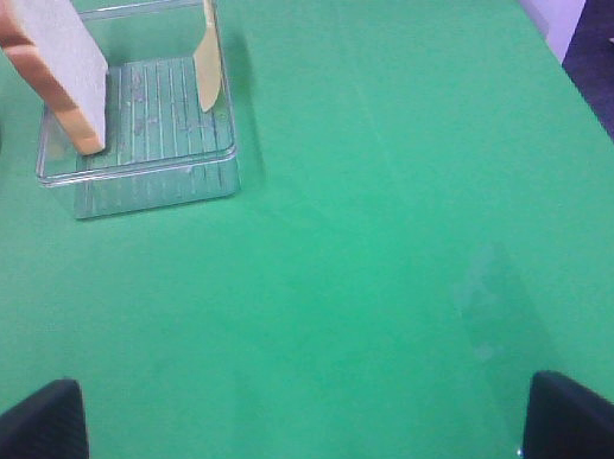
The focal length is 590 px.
The bread slice seen at <42, 34> lies ahead of the gripper tips, along the gripper axis, by 32.1 centimeters.
Lining the jaws up with the bread slice seen at <42, 34> requires a translation of 16.3 centimeters left and 7.3 centimeters up.
